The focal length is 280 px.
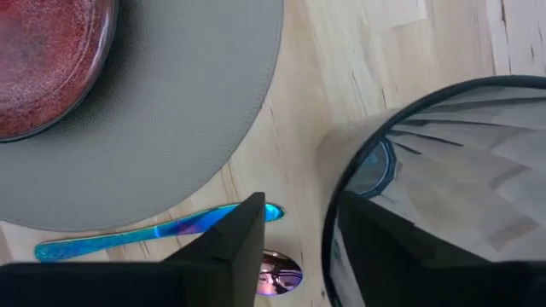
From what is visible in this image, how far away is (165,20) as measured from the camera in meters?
0.222

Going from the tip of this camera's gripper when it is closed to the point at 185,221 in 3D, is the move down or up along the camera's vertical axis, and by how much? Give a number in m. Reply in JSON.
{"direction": "down", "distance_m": 0.039}

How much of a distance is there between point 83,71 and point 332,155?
0.203m

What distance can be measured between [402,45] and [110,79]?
239 mm

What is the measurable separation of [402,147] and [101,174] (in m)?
0.257

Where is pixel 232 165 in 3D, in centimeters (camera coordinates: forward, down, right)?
(23.4, 0.8, -3.6)

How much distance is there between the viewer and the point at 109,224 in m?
0.246

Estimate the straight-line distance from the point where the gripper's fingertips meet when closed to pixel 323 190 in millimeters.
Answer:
128

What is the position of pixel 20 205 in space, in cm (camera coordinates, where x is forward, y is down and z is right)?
(24.7, 4.5, -23.0)

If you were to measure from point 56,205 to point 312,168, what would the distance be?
23.1cm

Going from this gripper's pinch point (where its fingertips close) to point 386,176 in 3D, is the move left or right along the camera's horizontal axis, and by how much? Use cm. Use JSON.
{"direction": "right", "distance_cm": 8.1}

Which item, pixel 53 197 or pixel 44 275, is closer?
pixel 44 275

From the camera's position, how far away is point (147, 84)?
0.751 feet

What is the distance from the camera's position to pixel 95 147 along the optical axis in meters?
0.237

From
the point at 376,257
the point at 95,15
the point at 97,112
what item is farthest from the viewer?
the point at 97,112

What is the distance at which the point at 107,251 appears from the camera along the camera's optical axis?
9.79 inches

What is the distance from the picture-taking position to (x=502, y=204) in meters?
0.226

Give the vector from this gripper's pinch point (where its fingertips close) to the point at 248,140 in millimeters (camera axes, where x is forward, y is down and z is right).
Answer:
(121, -31, -32)

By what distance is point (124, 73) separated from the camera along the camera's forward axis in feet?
0.749

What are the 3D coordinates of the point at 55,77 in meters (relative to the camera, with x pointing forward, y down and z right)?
(0.215, -0.062, -0.173)

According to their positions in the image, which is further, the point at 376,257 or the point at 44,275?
the point at 376,257

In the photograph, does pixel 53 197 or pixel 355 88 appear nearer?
pixel 355 88

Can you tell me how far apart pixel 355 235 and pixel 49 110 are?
9.54 inches

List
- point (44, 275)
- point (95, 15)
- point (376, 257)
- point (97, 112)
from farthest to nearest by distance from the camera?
point (97, 112) > point (95, 15) > point (376, 257) > point (44, 275)

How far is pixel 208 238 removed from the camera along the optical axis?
6.7 cm

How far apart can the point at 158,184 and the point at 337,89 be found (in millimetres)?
172

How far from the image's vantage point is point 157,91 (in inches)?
9.02
